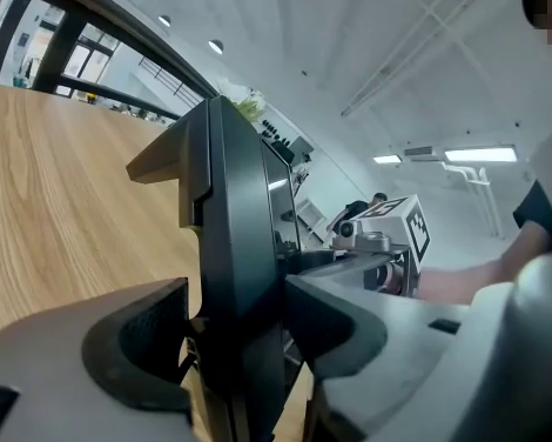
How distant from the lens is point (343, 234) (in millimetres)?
219

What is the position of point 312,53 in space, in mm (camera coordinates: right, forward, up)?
(1068, 3071, 3759)

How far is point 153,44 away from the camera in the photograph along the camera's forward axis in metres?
0.282

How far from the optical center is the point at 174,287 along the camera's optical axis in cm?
9.2

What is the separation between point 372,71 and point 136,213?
4.115 m

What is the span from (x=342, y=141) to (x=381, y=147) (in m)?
1.136

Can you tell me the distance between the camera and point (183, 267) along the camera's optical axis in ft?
0.805

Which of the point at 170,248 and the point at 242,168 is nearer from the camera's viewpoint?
the point at 242,168

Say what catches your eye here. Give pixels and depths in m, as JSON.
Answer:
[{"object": "phone", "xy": [240, 279], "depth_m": 0.096}]

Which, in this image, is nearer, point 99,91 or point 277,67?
point 99,91

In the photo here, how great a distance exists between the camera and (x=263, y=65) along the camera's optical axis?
13.435ft

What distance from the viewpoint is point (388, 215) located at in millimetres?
184

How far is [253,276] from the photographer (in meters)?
0.102

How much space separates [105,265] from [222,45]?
21.166 ft

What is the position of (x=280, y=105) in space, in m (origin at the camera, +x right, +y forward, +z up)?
(0.244, 4.606, 3.386)

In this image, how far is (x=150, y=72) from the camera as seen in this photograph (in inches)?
138.16

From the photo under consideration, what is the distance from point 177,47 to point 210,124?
731.9 cm

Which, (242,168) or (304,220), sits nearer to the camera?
(242,168)
